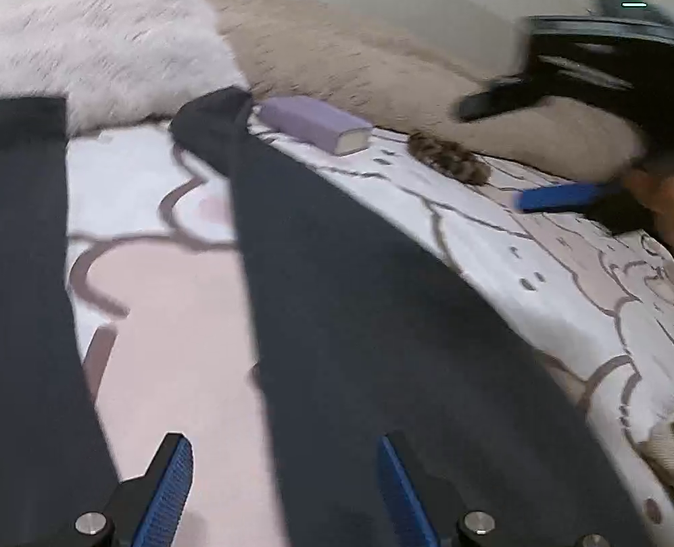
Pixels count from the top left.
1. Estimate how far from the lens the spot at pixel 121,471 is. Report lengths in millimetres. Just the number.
132
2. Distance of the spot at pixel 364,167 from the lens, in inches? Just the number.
19.7
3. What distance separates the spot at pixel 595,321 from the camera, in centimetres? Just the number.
38.3
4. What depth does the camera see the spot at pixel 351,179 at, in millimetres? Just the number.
450
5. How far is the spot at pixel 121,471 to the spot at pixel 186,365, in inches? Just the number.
2.5
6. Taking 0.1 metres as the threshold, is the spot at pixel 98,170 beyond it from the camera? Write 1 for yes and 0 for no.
1
